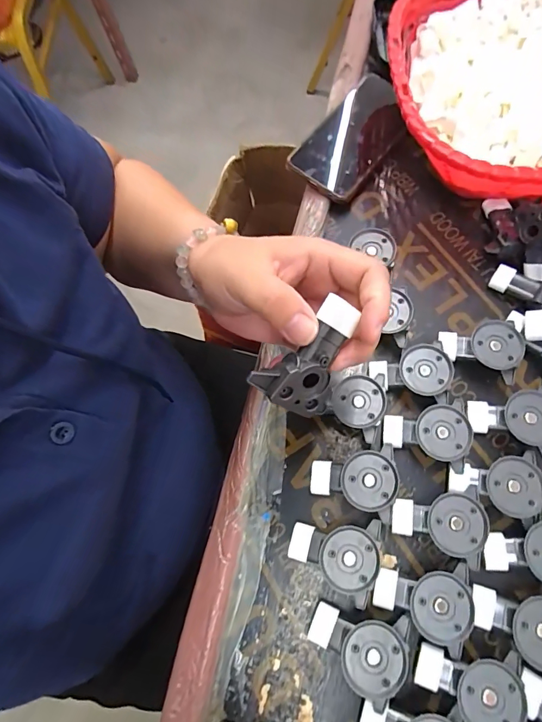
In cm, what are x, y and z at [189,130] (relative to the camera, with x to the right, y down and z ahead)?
(-30.5, -90.2, 160.2)

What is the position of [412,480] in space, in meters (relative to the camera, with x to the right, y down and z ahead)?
(0.119, 0.100, 0.321)

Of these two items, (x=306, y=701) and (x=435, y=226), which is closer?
(x=306, y=701)

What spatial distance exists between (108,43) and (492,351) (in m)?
1.597

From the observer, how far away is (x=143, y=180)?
36.6 cm

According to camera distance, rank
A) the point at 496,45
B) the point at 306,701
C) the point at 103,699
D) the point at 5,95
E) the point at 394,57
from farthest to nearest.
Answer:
1. the point at 103,699
2. the point at 496,45
3. the point at 394,57
4. the point at 306,701
5. the point at 5,95

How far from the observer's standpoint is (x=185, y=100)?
1.549 meters

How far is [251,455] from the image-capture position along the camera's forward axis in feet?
1.106

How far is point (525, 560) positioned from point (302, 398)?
8.60 inches

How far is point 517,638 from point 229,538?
214 mm

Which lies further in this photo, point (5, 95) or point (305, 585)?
point (305, 585)

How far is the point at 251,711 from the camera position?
0.284m

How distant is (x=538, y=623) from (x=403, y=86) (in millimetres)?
432

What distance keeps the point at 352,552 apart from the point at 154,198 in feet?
1.042

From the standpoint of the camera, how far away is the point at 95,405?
251 mm

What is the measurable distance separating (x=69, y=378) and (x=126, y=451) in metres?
0.074

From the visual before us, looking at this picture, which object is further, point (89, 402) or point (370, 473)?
point (370, 473)

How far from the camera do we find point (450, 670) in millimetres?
260

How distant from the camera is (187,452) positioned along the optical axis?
1.232 feet

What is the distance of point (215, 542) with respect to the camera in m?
0.318

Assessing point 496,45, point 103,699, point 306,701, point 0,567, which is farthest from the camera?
point 103,699

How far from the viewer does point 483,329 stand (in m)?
0.325

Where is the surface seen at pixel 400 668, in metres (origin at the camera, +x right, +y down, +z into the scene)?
(0.087, 0.205, 0.257)
